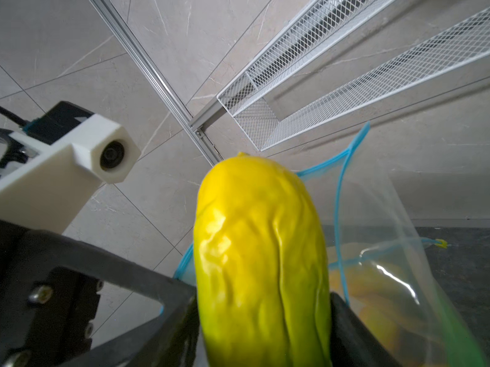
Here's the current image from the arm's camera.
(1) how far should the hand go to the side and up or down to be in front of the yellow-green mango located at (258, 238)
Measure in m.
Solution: 0.003 left, 0.040 up
